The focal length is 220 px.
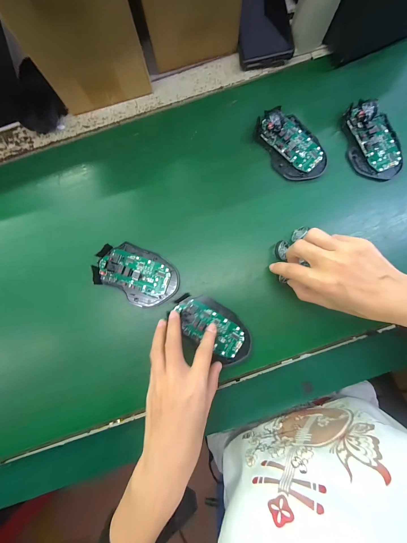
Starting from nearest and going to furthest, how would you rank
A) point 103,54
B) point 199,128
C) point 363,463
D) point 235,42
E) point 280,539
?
point 280,539 → point 363,463 → point 103,54 → point 235,42 → point 199,128

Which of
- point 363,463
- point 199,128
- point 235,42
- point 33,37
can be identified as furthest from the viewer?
point 199,128

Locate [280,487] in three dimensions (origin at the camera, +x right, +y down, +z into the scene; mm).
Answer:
(67, 189, 193)

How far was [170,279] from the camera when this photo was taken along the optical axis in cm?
30.7

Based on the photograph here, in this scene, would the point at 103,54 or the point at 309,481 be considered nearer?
the point at 309,481

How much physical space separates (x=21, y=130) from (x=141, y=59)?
0.217m

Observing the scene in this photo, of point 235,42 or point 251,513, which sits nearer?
point 251,513

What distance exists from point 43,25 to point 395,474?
21.23 inches

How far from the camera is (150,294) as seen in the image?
306 millimetres

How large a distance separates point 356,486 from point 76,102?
54.7 cm

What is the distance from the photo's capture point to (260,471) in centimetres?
21.3

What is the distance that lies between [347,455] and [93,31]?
1.687 ft

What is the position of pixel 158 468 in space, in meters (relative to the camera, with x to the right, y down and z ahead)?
(-0.042, 0.183, 0.204)

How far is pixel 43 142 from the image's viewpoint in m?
0.343

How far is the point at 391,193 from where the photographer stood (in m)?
0.311

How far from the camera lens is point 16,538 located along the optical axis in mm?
1044

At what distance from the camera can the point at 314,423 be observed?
0.834 ft

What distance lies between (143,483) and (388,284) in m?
0.296

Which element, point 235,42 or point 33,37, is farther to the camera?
point 235,42

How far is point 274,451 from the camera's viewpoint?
0.754 ft

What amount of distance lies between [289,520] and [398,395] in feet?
3.360

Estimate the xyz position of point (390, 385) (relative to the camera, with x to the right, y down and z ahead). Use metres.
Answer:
(0.754, 0.460, 0.887)

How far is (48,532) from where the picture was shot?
3.618 ft
